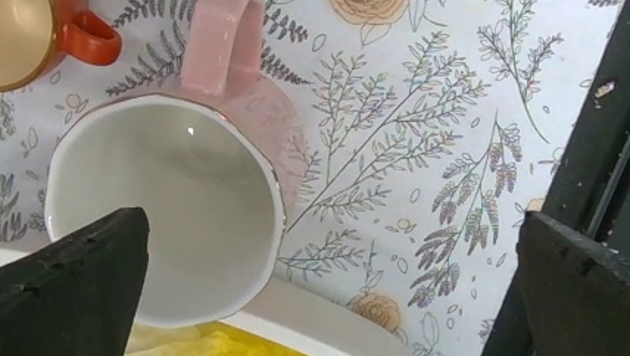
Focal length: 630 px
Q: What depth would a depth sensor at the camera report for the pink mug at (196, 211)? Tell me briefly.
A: Approximately 29.2 centimeters.
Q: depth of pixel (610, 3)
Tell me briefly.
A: 27.6 centimeters, roughly.
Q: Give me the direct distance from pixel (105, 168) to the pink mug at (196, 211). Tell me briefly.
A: My estimate is 5.9 centimeters.
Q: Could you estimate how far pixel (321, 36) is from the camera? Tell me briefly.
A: It's about 29.7 centimeters away.
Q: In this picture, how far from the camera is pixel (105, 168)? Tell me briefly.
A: That's 24.1 centimeters.
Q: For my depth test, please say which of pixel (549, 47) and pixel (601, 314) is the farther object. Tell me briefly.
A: Pixel (549, 47) is the farther one.
